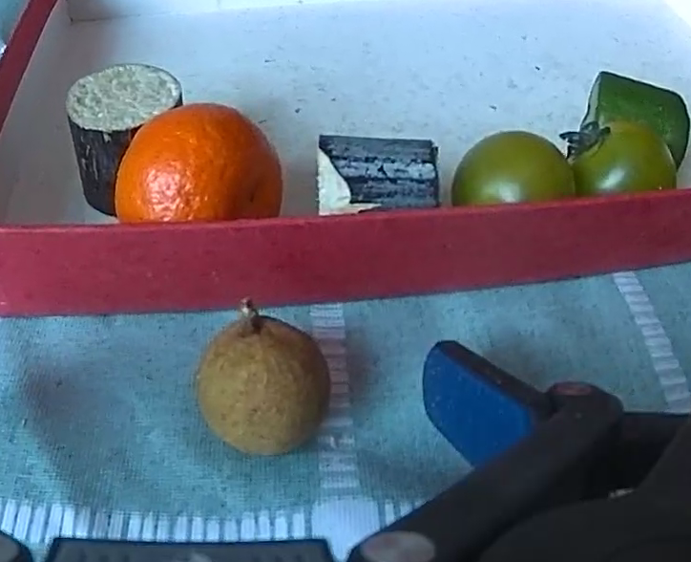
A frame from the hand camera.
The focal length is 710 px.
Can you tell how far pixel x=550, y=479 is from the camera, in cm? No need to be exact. ~8 cm
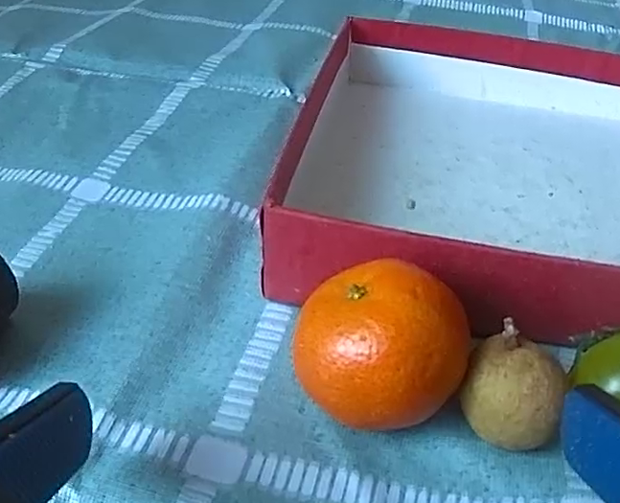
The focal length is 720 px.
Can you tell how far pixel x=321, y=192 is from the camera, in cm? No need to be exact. ~26 cm
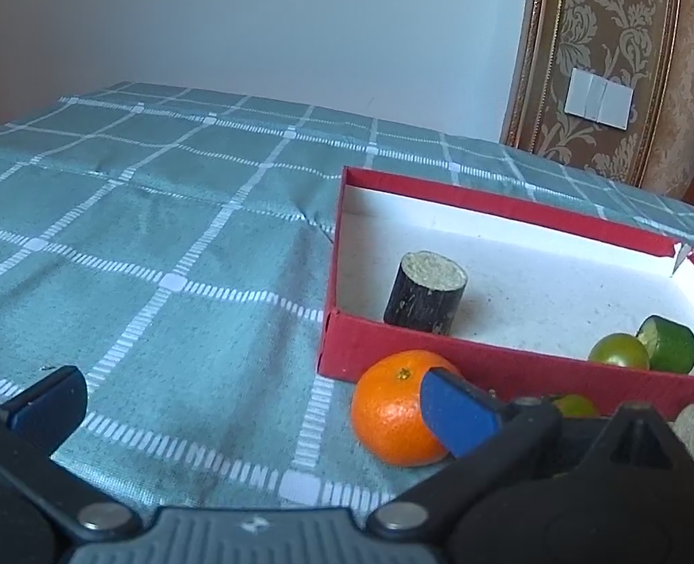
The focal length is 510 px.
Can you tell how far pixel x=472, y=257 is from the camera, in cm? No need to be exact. ~33 cm
